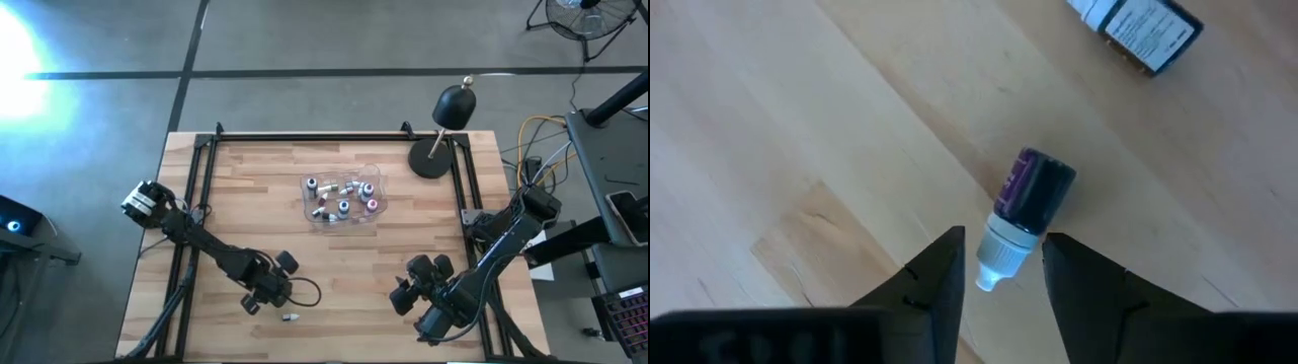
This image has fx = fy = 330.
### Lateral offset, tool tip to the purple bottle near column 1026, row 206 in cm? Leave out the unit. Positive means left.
-0.7

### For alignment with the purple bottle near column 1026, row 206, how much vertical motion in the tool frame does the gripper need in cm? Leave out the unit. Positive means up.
1.2

